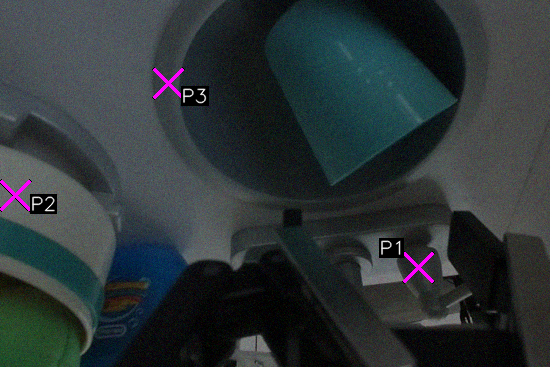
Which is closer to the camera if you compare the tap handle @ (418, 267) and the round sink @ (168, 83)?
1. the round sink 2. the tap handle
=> 1
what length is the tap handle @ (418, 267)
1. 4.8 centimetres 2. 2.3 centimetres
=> 1
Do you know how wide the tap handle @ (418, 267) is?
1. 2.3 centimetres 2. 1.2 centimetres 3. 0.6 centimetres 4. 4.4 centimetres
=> 1
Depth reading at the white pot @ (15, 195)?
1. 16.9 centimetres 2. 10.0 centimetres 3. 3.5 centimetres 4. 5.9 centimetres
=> 1
